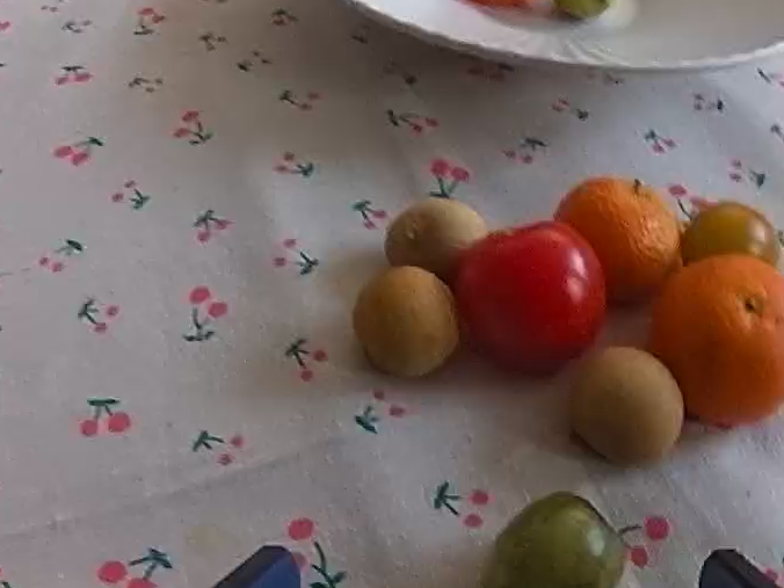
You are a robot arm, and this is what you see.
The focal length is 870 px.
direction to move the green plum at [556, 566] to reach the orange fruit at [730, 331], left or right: right
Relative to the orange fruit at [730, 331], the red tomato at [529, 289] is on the left in the image.
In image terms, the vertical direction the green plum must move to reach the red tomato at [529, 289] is up.
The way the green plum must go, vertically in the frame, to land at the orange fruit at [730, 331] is up.
